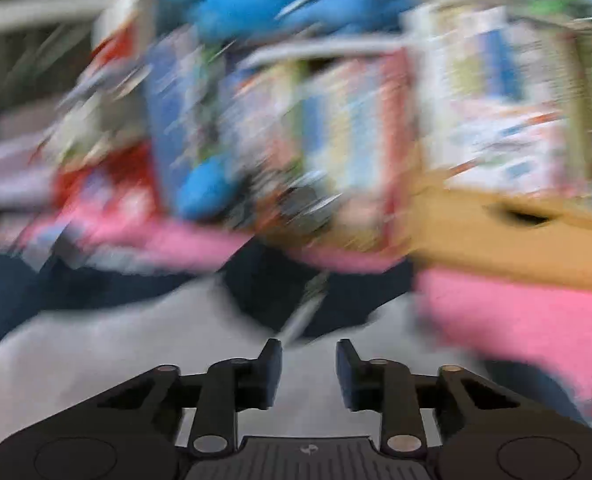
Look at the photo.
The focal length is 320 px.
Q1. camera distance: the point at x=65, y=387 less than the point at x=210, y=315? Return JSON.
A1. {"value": true}

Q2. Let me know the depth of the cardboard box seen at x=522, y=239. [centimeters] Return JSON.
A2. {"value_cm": 27.2}

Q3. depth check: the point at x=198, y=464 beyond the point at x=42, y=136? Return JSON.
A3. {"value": false}

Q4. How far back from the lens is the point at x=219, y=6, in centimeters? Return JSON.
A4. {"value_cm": 33.8}

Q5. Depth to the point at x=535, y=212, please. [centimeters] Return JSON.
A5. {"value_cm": 26.1}

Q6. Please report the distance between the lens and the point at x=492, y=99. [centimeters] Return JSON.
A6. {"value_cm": 25.0}

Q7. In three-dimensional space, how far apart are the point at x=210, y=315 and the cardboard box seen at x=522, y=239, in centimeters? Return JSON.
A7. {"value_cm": 30.1}

